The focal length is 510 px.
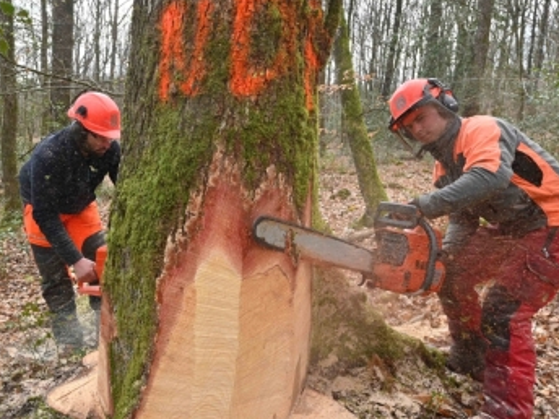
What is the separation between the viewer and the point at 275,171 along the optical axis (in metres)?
1.73

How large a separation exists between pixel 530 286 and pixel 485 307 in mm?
235

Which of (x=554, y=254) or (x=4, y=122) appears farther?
(x=4, y=122)

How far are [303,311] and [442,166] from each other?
133cm

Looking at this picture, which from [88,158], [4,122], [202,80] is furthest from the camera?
[4,122]

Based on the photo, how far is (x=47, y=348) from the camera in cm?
323

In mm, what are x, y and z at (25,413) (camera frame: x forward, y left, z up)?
(2162, 1048, -842)

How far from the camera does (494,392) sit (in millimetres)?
2322

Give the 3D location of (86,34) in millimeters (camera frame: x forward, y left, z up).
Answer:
(19634, 7251, 6596)

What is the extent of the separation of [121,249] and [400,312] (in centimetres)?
336

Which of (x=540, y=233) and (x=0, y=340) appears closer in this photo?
(x=540, y=233)

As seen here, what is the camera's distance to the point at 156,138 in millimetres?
1735

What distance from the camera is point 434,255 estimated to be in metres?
2.25

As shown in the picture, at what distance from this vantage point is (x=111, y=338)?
185 cm

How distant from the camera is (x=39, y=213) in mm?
3252

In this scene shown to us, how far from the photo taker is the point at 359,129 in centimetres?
565

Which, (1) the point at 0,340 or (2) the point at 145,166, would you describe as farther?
(1) the point at 0,340

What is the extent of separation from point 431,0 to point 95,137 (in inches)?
531

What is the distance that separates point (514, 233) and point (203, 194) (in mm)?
1845

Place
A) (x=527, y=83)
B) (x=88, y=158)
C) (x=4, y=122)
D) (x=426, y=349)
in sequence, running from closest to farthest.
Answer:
(x=426, y=349)
(x=88, y=158)
(x=4, y=122)
(x=527, y=83)

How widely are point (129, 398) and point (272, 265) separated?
2.12 ft

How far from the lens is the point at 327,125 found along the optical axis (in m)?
13.6

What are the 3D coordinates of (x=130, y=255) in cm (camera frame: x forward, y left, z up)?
(177, 51, -16)
